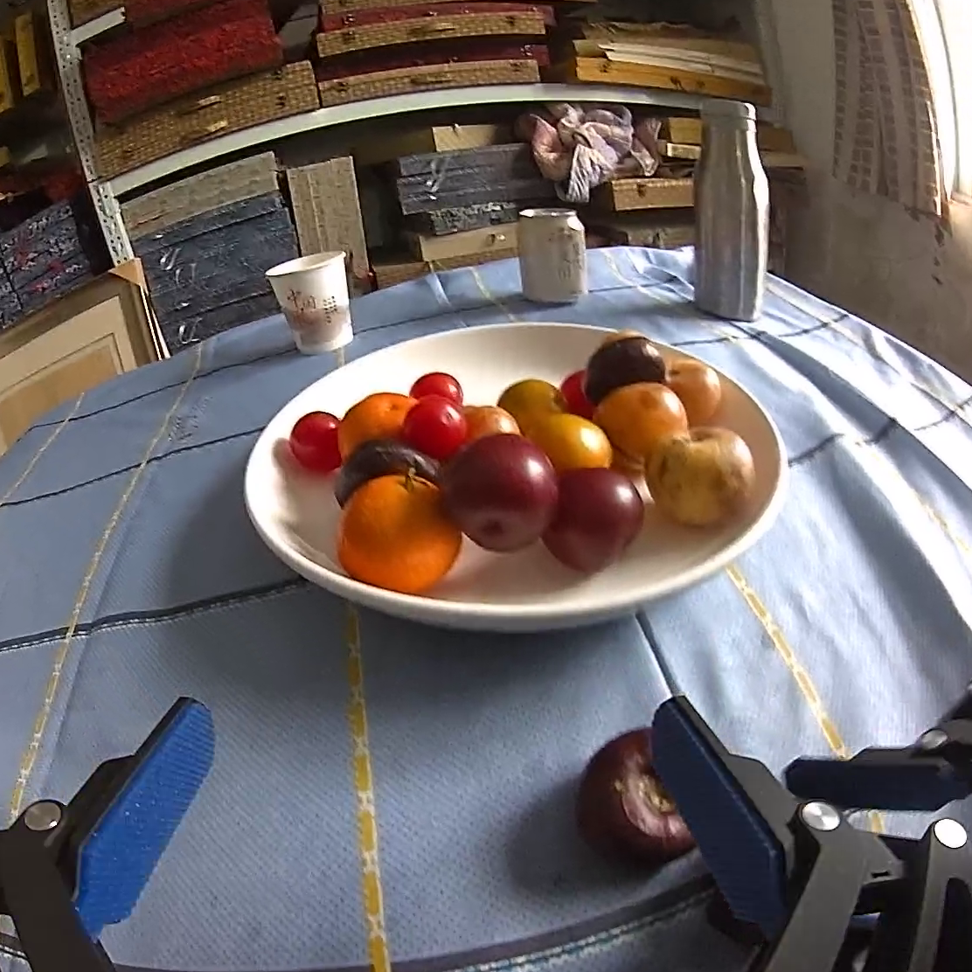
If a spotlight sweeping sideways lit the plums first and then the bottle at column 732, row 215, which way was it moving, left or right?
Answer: right
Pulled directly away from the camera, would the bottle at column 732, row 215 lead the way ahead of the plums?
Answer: yes
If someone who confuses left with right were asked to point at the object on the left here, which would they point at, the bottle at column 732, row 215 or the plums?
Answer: the bottle
